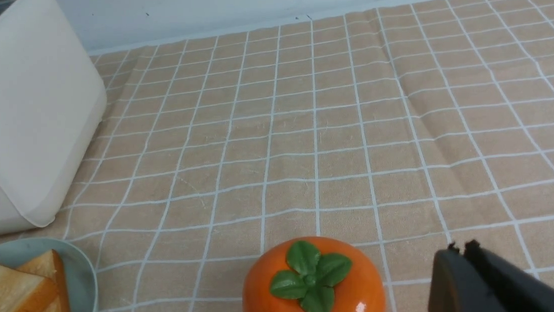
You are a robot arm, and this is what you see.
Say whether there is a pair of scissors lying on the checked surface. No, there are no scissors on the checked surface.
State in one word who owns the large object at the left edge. Unknown
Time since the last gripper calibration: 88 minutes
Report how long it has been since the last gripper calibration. It has been 88 minutes since the last gripper calibration.
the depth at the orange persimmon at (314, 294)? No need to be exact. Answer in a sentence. The estimated depth of the orange persimmon at (314, 294) from the camera is 27 centimeters.
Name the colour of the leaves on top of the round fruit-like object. The leaves are green.
